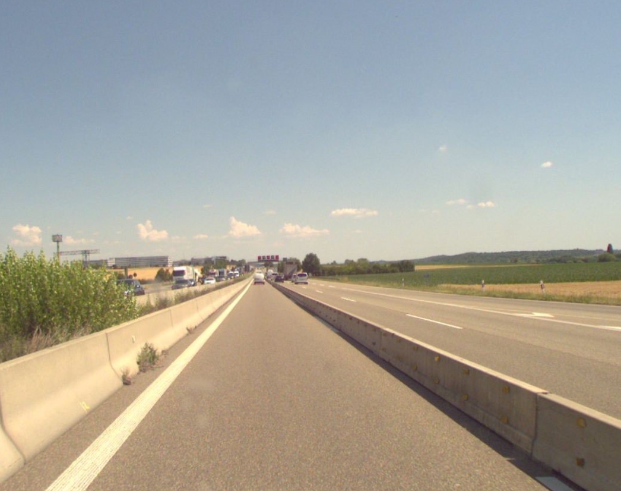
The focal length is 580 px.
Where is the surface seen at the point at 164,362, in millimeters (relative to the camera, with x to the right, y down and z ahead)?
(-2728, 2117, 10224)

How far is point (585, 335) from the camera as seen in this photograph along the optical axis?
14929 millimetres

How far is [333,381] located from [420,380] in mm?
1215

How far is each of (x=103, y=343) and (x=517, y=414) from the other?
5.33 meters

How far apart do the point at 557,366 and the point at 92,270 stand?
808 cm

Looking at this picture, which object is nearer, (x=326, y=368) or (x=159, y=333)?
(x=326, y=368)

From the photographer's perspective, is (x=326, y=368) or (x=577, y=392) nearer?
(x=577, y=392)

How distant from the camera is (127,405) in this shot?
6743 millimetres

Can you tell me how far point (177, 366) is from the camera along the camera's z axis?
980 cm

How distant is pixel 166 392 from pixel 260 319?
1322 centimetres

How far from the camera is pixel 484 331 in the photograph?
51.8 ft

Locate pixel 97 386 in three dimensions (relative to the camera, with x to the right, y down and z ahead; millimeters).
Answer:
(-2704, 1749, 6898)

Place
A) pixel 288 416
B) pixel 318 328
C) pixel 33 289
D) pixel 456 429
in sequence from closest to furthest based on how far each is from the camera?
pixel 456 429 < pixel 288 416 < pixel 33 289 < pixel 318 328

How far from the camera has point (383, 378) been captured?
8.59 m

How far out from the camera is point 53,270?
31.4 ft

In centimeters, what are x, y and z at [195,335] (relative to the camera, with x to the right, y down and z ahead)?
(-323, 242, 1530)

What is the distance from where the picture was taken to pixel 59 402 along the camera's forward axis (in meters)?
5.69

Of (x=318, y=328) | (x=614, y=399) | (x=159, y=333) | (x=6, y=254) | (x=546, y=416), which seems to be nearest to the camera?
(x=546, y=416)

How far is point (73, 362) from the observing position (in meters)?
6.39

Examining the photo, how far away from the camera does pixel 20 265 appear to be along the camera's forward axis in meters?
9.26

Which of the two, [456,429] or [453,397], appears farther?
[453,397]

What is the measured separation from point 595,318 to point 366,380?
14.7m

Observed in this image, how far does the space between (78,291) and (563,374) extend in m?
7.72
